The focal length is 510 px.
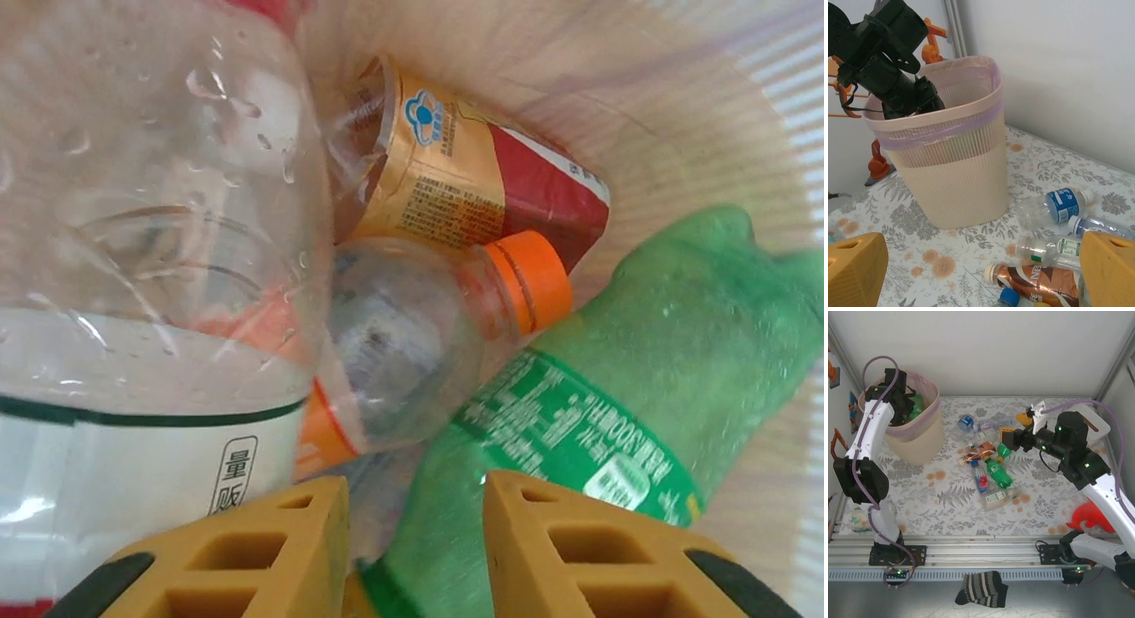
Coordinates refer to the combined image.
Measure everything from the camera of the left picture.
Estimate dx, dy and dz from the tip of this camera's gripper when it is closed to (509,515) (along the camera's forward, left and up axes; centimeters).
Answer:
(-2.0, -1.3, 0.5)

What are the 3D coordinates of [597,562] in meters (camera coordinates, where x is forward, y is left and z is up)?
(0.072, -0.027, -0.036)

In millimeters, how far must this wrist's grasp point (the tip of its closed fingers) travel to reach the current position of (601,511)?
34

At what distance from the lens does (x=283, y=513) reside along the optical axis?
0.075 meters

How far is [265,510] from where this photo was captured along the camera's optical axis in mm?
75

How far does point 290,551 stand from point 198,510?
16mm

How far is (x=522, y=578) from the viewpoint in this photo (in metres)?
0.064

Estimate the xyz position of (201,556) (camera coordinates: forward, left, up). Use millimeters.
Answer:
(66, 27, -32)

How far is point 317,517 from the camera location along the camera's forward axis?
7.3cm

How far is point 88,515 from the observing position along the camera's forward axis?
0.202 feet

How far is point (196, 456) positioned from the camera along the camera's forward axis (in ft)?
0.229

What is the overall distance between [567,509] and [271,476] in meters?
0.046

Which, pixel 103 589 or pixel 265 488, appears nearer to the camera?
pixel 103 589

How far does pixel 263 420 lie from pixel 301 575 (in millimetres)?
25

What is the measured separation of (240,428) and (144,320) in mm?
20

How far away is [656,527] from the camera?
6.8 cm

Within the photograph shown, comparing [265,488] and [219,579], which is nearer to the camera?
[219,579]

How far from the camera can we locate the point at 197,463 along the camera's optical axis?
0.070 metres

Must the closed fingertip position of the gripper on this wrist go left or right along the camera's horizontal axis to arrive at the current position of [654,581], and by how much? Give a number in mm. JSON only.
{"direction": "right", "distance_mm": 27}

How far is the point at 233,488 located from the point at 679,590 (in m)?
0.059

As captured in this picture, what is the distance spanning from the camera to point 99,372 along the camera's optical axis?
0.207ft

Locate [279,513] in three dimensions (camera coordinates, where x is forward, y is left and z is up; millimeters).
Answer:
(75, 19, -30)
